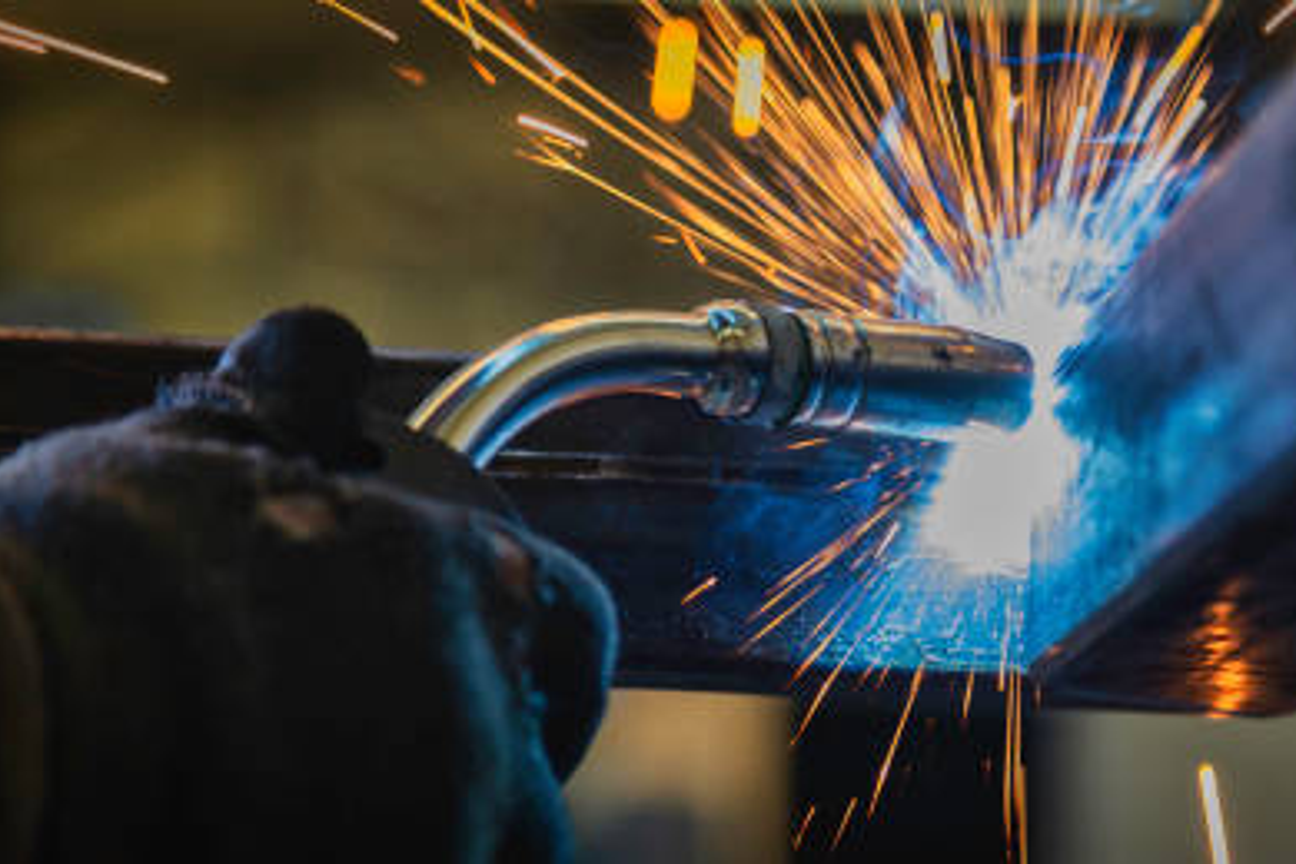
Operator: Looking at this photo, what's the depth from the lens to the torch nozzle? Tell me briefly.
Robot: The torch nozzle sits about 54.9cm away.
